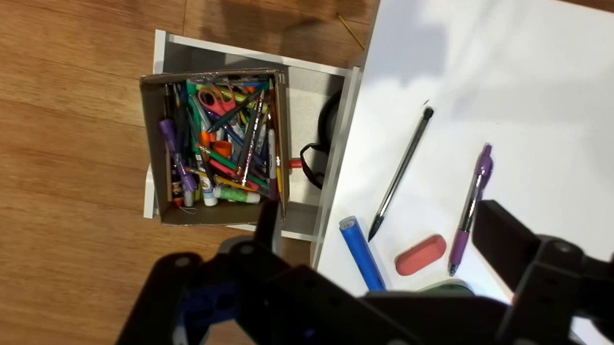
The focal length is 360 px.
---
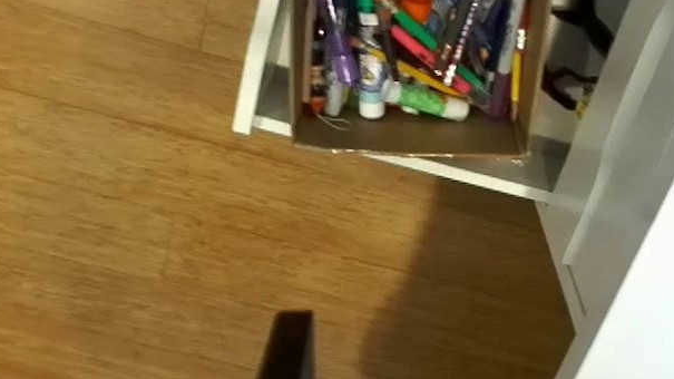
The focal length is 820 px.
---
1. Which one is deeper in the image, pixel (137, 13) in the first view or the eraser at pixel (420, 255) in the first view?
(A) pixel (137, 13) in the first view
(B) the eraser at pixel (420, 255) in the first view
(A) pixel (137, 13) in the first view
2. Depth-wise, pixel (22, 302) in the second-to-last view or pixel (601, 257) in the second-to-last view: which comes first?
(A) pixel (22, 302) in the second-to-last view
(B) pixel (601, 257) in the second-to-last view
(B) pixel (601, 257) in the second-to-last view
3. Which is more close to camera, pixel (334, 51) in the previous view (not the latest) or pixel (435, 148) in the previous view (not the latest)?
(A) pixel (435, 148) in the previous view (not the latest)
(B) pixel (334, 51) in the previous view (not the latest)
(A) pixel (435, 148) in the previous view (not the latest)
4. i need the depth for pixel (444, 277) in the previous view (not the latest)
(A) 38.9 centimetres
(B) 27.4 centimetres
(A) 38.9 centimetres
